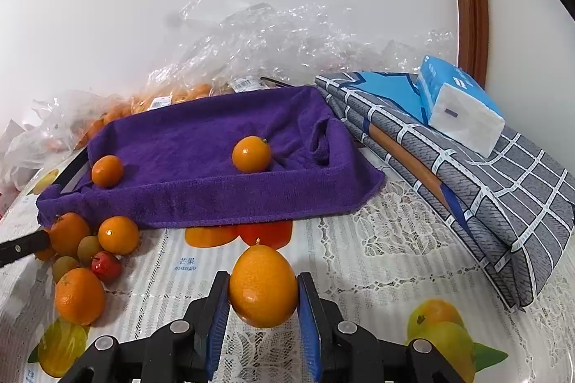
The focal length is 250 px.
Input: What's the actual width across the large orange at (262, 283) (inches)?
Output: 1.3 inches.
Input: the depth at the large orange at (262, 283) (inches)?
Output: 3.8 inches.
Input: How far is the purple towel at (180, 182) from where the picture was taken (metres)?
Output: 0.176 metres.
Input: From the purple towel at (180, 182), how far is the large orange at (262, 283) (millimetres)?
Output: 111 millimetres.
